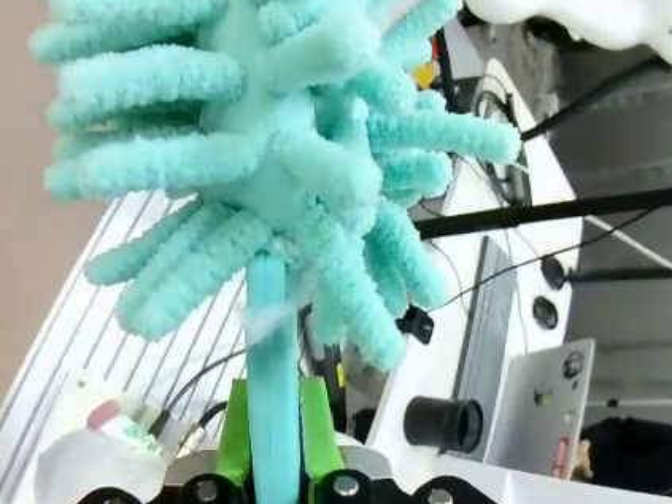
**Let me know the depth of the point at (655, 293).
A) 5.05 m B) 2.56 m**
B) 2.56 m

**quick check: the point at (564, 469) or the point at (626, 188) closer to cam?
A) the point at (626, 188) B) the point at (564, 469)**
B) the point at (564, 469)

**I'd like to know the distance between the point at (566, 58) and the point at (509, 407).
A) 0.74 m B) 1.57 m C) 7.03 m D) 3.32 m**
D) 3.32 m

**Could you work out the distance between the point at (655, 293) and the point at (453, 439)?
A) 4.48 m B) 8.96 m C) 2.23 m**
C) 2.23 m

**Next: depth of the point at (509, 407) minus depth of the point at (453, 439).
A) 0.25 m B) 0.36 m C) 0.17 m**
A) 0.25 m

**Of the point at (598, 296) and the point at (566, 58), which has the smaller depth?
A) the point at (566, 58) B) the point at (598, 296)**
B) the point at (598, 296)

**how far away is the point at (626, 188) from the point at (564, 469)
A) 2.53 m B) 1.37 m**
A) 2.53 m

